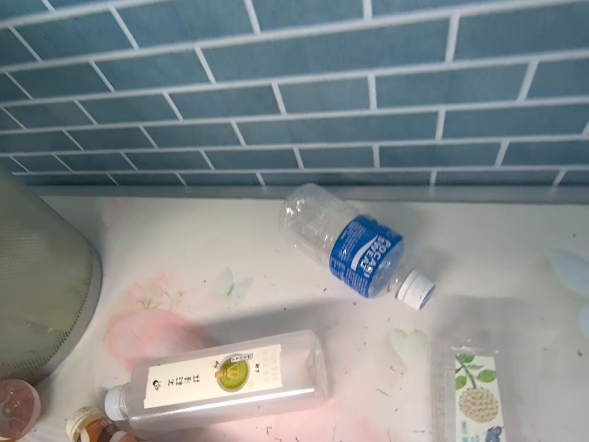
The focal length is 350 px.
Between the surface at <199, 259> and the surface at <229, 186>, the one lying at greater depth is the surface at <229, 186>.
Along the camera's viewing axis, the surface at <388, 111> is 37 cm out.
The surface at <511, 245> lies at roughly 35 cm from the camera.
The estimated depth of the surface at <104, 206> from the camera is 53 cm.
